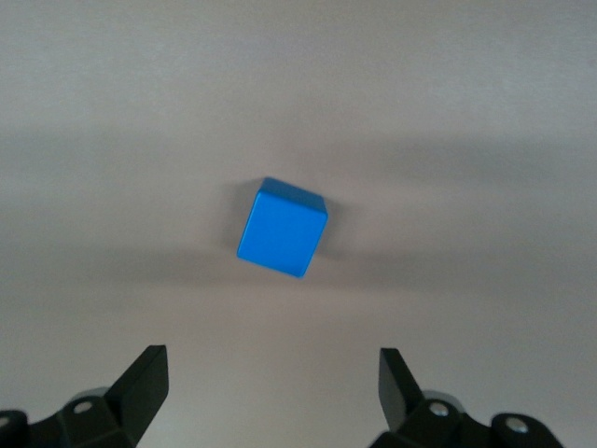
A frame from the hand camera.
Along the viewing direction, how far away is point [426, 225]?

Close to 294 mm.

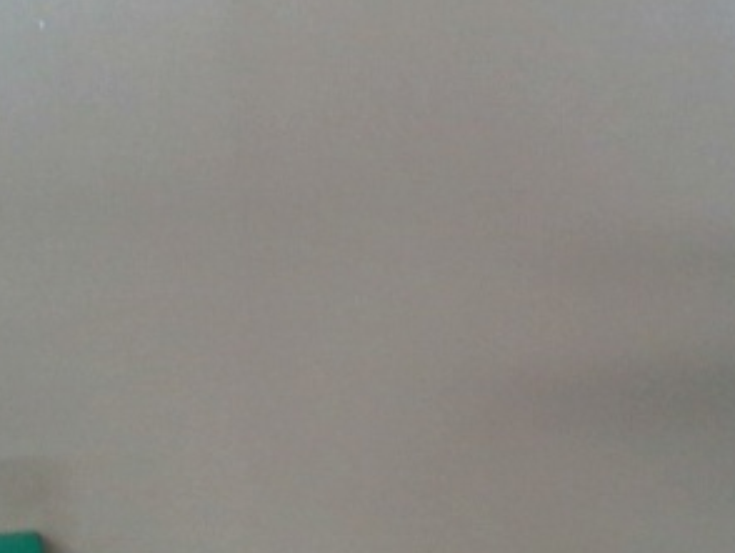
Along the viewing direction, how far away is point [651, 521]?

Close to 650 mm.

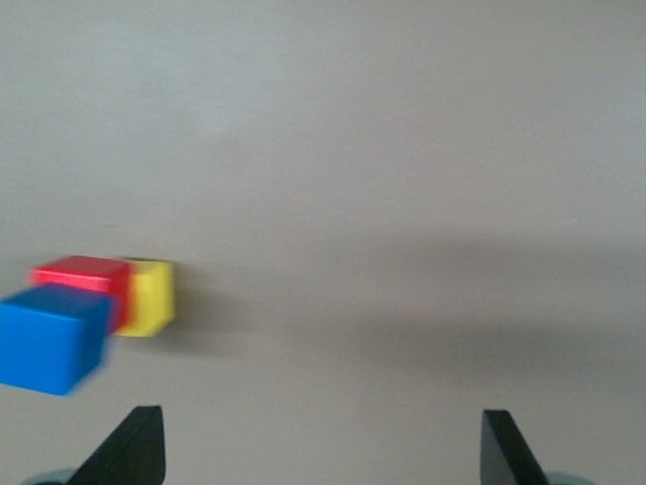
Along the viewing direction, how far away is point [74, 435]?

Close to 493 mm.

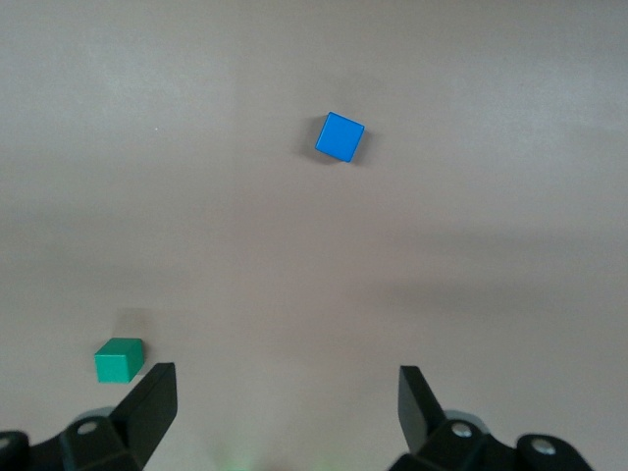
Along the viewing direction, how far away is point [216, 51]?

Close to 502 mm.

